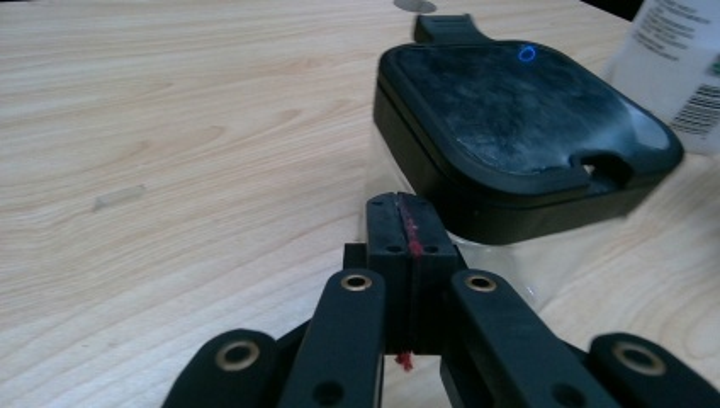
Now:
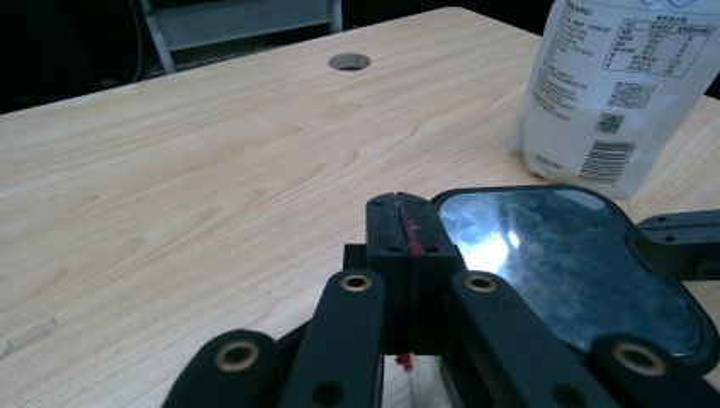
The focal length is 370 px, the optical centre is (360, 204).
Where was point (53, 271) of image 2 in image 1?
[133, 143]
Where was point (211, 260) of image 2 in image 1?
[301, 154]
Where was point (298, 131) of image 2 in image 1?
[372, 56]
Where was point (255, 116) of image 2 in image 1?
[326, 37]
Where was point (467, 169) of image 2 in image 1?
hidden
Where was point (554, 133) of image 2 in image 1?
[654, 76]
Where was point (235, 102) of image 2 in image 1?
[303, 23]
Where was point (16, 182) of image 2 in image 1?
[81, 61]
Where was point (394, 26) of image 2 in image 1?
out of view
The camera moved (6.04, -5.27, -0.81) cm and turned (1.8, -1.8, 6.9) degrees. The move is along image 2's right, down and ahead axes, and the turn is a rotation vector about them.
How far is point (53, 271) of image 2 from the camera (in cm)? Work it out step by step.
Match in image 1: (133, 143)
Lens distortion: small
With the camera's turn undone = (133, 143) rotated by (-1.8, 1.8, -6.9) degrees = (145, 182)
Disparity in x = 145 − 53 = 92 px
Pixels from centre = 145 − 360 = -215 px
Depth = (focal length × move right − pixels from centre × move ahead) / disparity = (370 × 6.04 − (-215) × (-0.81)) / 92 = (2234.8 − 174.15) / 92 = 2060.65 / 92 = 22.4 cm
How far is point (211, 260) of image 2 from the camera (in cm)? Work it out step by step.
Match in image 1: (301, 154)
Lens distortion: small
With the camera's turn undone = (301, 154) rotated by (-1.8, 1.8, -6.9) degrees = (308, 173)
Disparity in x = 308 − 211 = 97 px
Pixels from centre = 308 − 360 = -52 px
Depth = (focal length × move right − pixels from centre × move ahead) / disparity = (370 × 6.04 − (-52) × (-0.81)) / 97 = (2234.8 − 42.12) / 97 = 2192.68 / 97 = 22.6 cm
